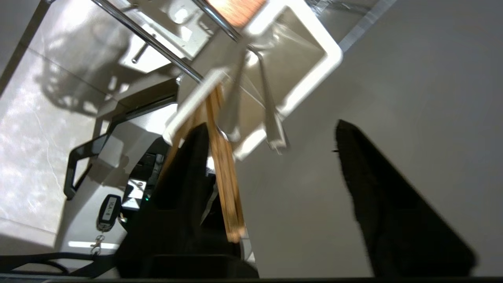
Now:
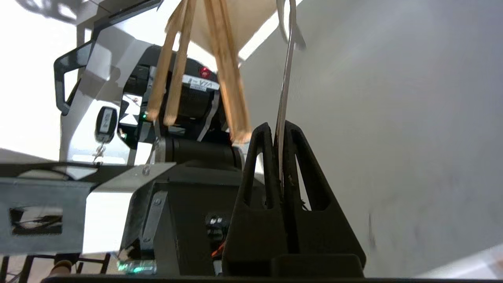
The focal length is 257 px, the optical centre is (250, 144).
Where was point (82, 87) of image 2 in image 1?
[91, 173]
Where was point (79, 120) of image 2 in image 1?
[83, 204]
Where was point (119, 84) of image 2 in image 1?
[126, 170]
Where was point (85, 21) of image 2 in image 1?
[104, 115]
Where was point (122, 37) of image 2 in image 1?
[135, 130]
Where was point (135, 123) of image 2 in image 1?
[136, 207]
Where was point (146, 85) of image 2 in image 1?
[151, 170]
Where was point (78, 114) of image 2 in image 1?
[83, 198]
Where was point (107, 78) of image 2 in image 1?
[115, 166]
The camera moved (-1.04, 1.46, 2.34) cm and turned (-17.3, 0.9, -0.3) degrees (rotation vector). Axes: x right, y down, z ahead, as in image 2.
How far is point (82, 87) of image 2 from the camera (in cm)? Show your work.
In image 1: (91, 173)
Lens distortion: small
With the camera's turn undone = (91, 173) rotated by (17.3, -0.9, 0.3) degrees = (83, 94)
Disparity in y = 94 - 87 = 7 px, too small to triangulate
Estimated depth ≈ 60.9 cm
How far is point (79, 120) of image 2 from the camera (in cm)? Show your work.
In image 1: (83, 204)
Lens distortion: small
With the camera's turn undone = (83, 204) rotated by (17.3, -0.9, 0.3) degrees = (81, 125)
Disparity in y = 125 - 120 = 5 px, too small to triangulate
Estimated depth ≈ 65.8 cm
